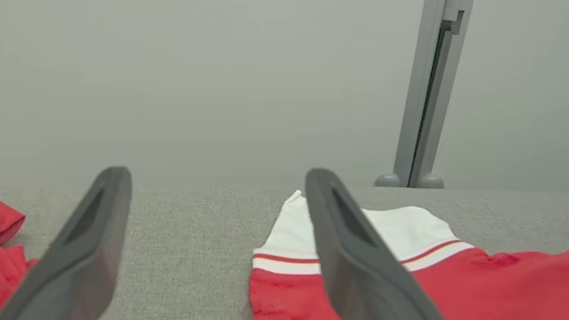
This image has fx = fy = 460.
Of the two, the spot at (568,107) and the spot at (531,250), which one is farther back?
Answer:
The spot at (568,107).
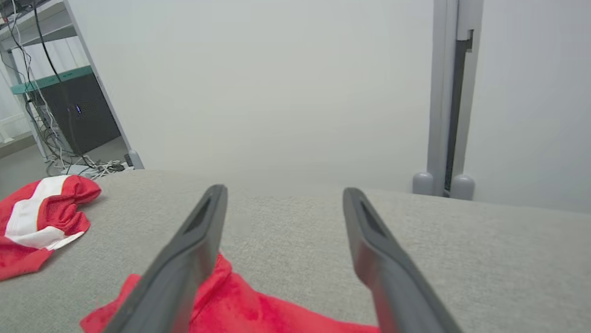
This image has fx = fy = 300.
Of the two, the spot at (273,221) and the spot at (506,126), which one is farther back?
Answer:
The spot at (506,126).
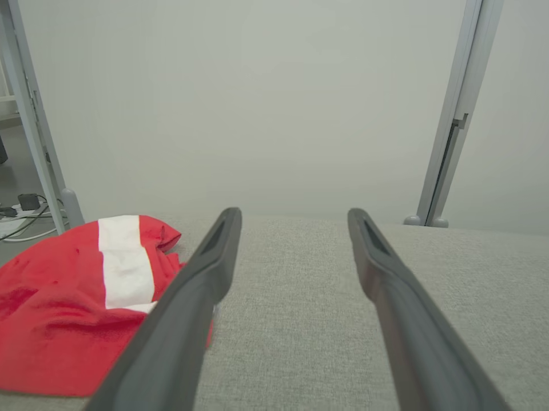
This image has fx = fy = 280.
Of the two, the spot at (214,291) and the spot at (93,72), which one is farther back?
Answer:
The spot at (93,72).
